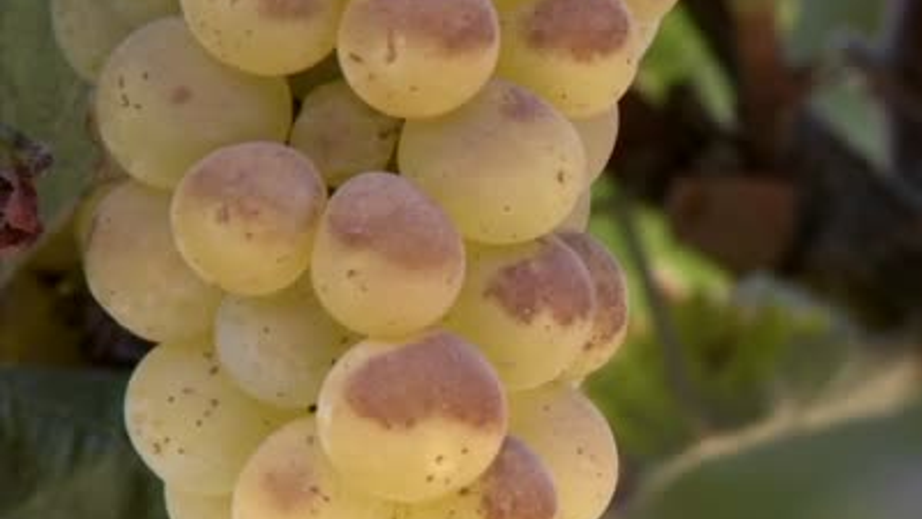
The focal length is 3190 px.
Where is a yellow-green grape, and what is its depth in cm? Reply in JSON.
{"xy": [180, 104], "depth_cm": 26.7}
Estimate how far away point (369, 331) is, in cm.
25.7
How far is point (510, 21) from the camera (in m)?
0.272
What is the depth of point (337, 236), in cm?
25.7
